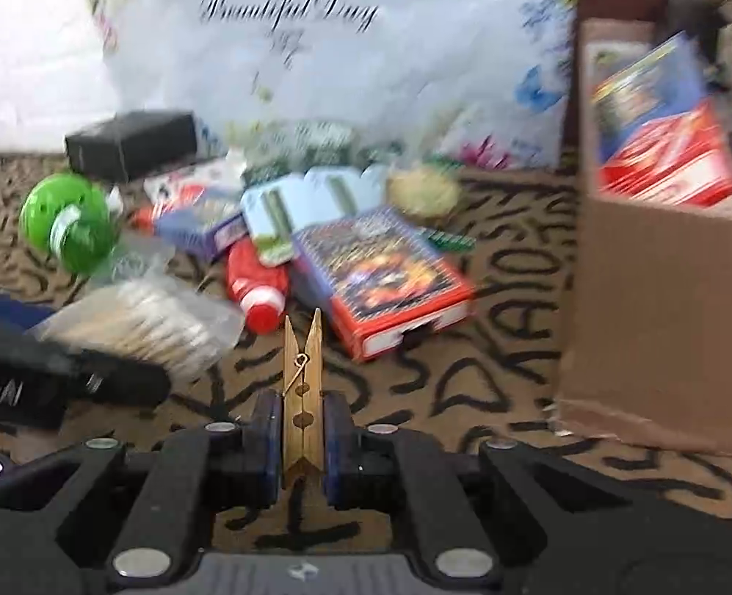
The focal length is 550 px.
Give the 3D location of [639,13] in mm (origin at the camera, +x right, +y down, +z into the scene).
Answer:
(203, -199, 320)

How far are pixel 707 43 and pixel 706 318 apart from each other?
0.163 meters

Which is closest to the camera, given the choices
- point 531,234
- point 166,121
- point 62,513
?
point 62,513

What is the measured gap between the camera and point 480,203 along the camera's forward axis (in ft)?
1.224

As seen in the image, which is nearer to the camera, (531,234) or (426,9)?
(531,234)

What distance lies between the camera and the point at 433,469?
0.083 meters

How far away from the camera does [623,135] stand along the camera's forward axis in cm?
20.0

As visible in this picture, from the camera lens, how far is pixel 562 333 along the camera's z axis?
270 mm

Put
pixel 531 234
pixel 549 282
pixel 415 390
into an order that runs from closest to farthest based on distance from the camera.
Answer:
pixel 415 390
pixel 549 282
pixel 531 234

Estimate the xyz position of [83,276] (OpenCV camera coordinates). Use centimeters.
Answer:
(-19.5, -1.3, 34.3)

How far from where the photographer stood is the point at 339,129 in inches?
16.48

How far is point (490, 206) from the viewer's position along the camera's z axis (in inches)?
14.53

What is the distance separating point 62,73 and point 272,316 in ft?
1.664

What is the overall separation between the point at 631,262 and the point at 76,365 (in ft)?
0.542

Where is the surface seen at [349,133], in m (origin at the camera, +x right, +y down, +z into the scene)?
(-0.011, -0.126, 0.408)

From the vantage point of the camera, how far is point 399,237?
0.937ft

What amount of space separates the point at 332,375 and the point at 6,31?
0.656 metres

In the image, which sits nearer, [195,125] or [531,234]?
[531,234]

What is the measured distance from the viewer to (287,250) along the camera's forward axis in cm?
32.1

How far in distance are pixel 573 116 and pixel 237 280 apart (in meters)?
0.281

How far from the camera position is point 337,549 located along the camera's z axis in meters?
0.183

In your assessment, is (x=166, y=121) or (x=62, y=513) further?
(x=166, y=121)

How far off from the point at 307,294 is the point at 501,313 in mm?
103
